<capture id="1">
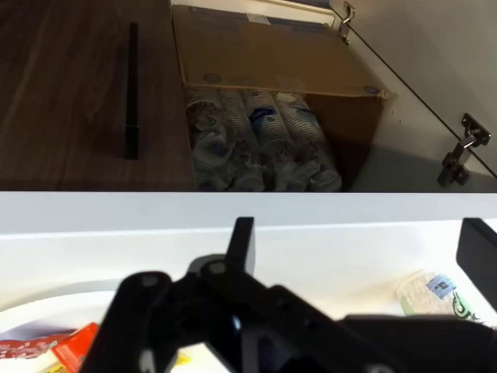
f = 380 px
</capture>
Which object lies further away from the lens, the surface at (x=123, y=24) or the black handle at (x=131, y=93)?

surface at (x=123, y=24)

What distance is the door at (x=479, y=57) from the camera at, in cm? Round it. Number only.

52

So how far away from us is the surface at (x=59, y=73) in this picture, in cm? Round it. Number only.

41

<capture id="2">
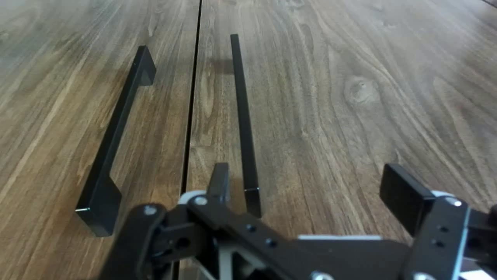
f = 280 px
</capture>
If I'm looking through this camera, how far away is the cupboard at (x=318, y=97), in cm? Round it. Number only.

29

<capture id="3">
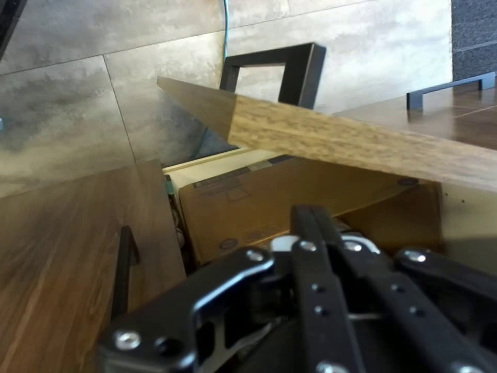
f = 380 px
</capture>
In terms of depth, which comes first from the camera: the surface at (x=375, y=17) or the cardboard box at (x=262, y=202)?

cardboard box at (x=262, y=202)

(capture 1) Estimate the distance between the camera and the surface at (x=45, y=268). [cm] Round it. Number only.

27

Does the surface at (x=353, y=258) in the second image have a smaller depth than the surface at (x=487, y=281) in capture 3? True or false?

True.

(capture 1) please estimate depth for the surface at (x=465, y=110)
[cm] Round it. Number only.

54

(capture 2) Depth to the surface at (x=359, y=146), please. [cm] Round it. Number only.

24

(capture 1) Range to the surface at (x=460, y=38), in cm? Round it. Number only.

56

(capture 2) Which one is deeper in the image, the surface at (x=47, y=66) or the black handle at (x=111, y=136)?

surface at (x=47, y=66)

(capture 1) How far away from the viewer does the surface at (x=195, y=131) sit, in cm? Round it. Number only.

69

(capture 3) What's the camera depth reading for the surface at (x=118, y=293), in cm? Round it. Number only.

29

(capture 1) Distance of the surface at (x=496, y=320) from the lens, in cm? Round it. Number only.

35

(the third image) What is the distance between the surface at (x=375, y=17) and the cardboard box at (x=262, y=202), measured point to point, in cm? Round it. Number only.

67

